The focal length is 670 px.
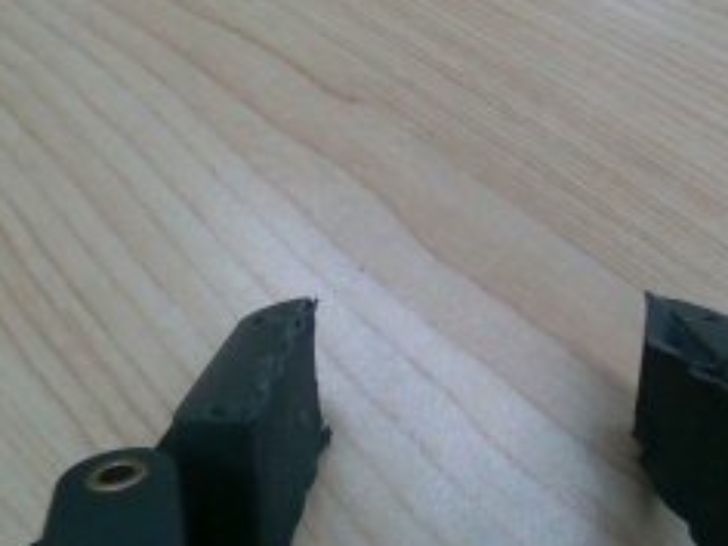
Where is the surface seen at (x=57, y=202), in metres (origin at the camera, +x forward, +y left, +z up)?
(0.142, 0.061, 0.014)

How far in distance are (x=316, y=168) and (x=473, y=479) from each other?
72 mm

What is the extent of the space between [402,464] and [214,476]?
0.145 feet

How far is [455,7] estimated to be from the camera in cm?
16.9

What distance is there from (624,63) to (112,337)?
0.125 m

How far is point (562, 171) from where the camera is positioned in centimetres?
13.7

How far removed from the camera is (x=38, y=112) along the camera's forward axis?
15.8 centimetres

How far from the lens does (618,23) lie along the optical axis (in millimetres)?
162

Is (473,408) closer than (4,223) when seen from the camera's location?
Yes

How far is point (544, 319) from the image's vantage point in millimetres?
117

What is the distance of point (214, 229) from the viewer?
0.442ft

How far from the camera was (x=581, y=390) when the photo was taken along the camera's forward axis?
0.358 feet

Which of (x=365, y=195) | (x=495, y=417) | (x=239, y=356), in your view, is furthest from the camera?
(x=365, y=195)

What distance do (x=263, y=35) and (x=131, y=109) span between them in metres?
0.037

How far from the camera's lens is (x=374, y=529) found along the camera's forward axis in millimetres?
99

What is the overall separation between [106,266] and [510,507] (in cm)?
8.6

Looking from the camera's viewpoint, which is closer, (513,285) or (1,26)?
(513,285)

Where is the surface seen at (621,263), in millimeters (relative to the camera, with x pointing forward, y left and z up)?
(123, -49, 2)

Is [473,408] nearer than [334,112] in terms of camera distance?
Yes

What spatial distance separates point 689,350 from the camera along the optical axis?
3.02 inches

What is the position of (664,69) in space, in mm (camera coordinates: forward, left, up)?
(152, -70, 47)

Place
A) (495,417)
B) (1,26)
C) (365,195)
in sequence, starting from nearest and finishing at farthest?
(495,417) < (365,195) < (1,26)

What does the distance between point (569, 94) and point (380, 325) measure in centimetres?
7.2
